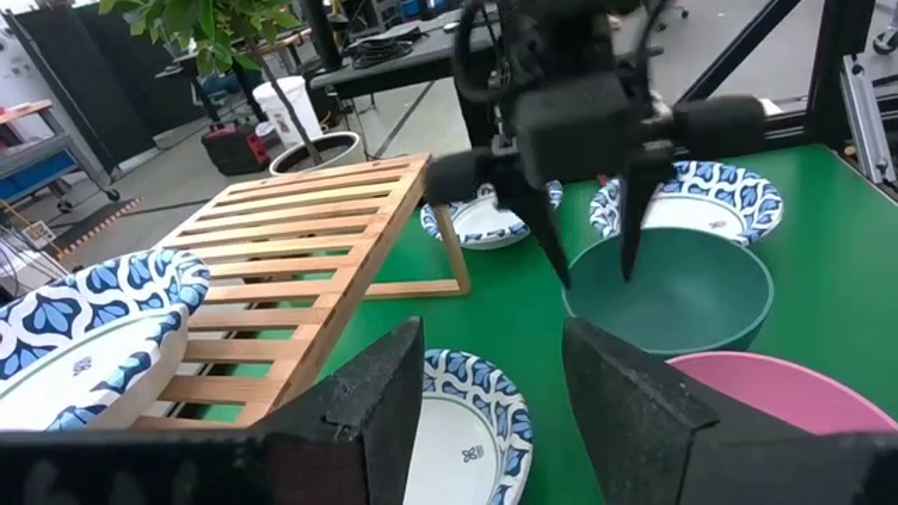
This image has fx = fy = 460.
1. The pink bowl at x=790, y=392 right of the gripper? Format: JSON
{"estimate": true}
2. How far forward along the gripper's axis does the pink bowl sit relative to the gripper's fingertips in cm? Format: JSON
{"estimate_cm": 12.4}
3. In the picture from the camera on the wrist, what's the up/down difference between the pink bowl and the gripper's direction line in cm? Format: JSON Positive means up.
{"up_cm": -10.8}
